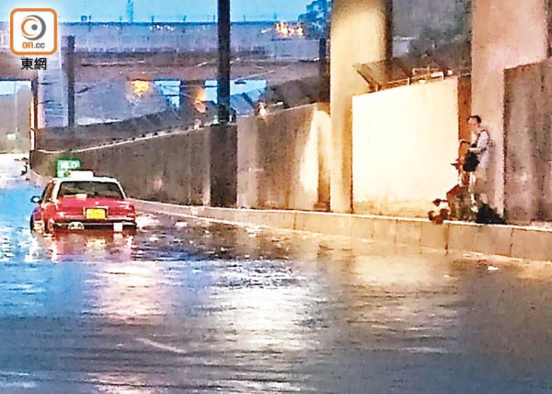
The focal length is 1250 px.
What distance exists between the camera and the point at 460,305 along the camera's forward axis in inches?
480

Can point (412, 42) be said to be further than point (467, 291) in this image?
Yes

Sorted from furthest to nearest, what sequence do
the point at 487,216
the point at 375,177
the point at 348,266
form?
the point at 375,177
the point at 487,216
the point at 348,266

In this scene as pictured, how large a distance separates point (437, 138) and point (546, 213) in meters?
5.43

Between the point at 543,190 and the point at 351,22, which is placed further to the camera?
the point at 351,22

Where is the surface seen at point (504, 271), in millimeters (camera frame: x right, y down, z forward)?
(2972, 972, 16266)

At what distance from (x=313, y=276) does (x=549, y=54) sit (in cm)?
673

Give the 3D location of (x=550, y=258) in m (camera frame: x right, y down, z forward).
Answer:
(3.85, 0.86, 17.50)

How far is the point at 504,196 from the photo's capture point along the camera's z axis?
20.8 meters

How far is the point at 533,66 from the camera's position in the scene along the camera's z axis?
64.6 ft

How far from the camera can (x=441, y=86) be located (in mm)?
24141

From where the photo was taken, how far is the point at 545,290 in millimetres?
13570

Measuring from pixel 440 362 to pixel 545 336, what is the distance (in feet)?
5.50

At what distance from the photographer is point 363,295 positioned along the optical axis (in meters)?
13.2

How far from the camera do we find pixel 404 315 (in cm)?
1123

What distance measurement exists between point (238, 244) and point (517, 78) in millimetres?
6339

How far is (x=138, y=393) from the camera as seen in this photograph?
7199mm

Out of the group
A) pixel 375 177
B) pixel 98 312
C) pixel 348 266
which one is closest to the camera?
pixel 98 312

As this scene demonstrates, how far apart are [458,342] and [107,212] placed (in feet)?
60.5

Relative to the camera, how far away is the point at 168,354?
28.9 feet

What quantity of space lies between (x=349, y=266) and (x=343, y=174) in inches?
513

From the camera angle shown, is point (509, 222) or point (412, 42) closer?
point (509, 222)

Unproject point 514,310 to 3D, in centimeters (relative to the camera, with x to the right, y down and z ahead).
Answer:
(223, 106, 1170)
